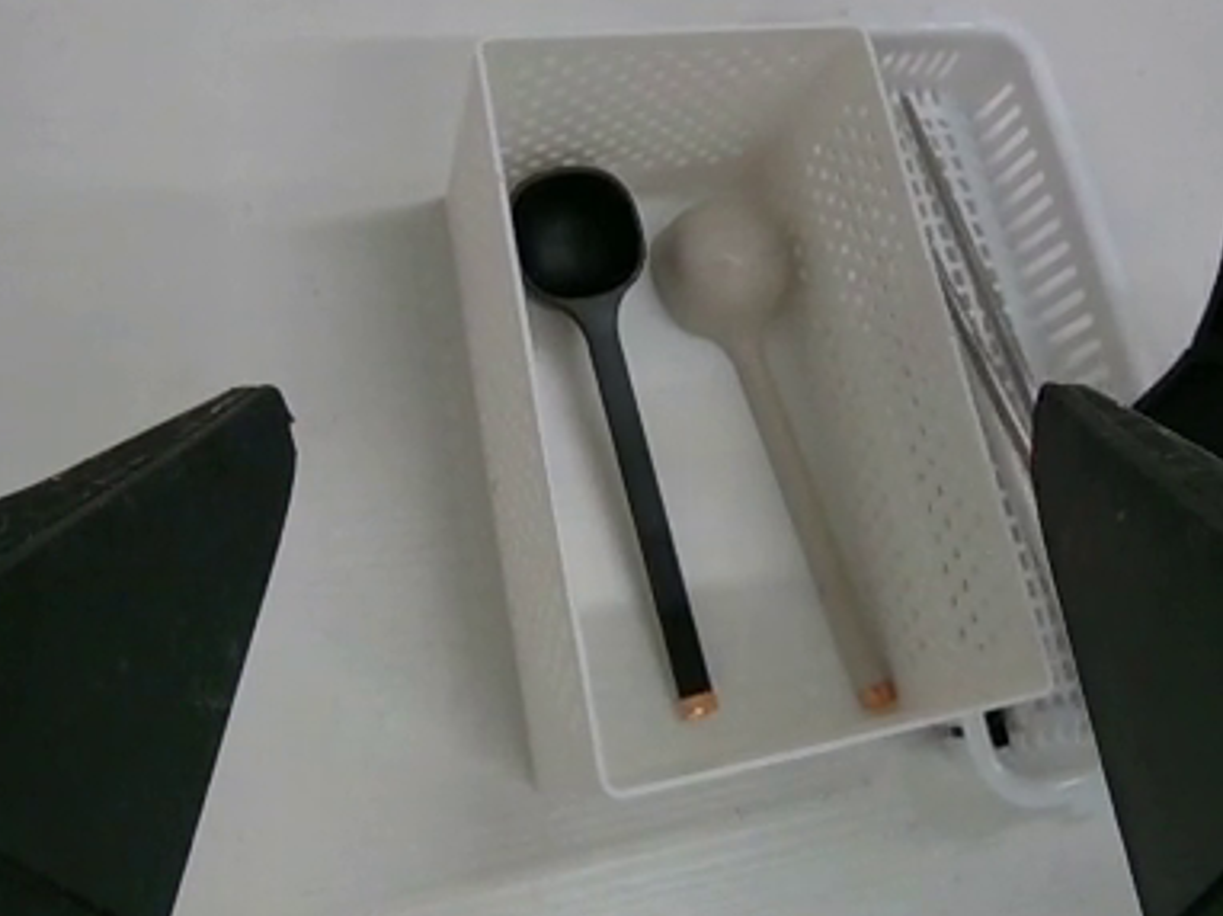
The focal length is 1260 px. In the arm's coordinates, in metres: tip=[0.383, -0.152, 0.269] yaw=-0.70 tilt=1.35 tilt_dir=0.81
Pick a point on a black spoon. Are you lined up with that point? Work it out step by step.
Black spoon: at (622, 421)
Going straight down, the gripper lands at: (450, 698)
Offset right in the picture ≈ 0.045 m
Offset up in the picture ≈ 0.082 m
Picture right, in the arm's axes = (cos(yaw), sin(yaw)) = (cos(-0.70), sin(-0.70)) = (0.765, -0.644)
Picture up, in the arm's axes = (-sin(yaw), cos(yaw)) = (0.644, 0.765)
Move = offset right * picture right + offset up * picture up = 0.045 * (0.765, -0.644) + 0.082 * (0.644, 0.765) = (0.087, 0.034) m
New position = tip + move = (0.383, -0.152) + (0.087, 0.034) = (0.470, -0.118) m
Length of the move = sqrt(0.087^2 + 0.034^2) = 0.093 m
Lined up (within 0.02 m)? 0.093 >= 0.02, so no
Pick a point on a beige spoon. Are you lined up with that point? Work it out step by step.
Beige spoon: at (776, 421)
Going straight down, the gripper lands at: (450, 698)
Offset right in the picture ≈ 0.102 m
Offset up in the picture ≈ 0.092 m
Picture right, in the arm's axes = (cos(yaw), sin(yaw)) = (cos(-0.70), sin(-0.70)) = (0.765, -0.644)
Picture up, in the arm's axes = (-sin(yaw), cos(yaw)) = (0.644, 0.765)
Move = offset right * picture right + offset up * picture up = 0.102 * (0.765, -0.644) + 0.092 * (0.644, 0.765) = (0.137, 0.005) m
New position = tip + move = (0.383, -0.152) + (0.137, 0.005) = (0.520, -0.147) m
Length of the move = sqrt(0.137^2 + 0.005^2) = 0.137 m
Lined up (within 0.02 m)? 0.137 >= 0.02, so no
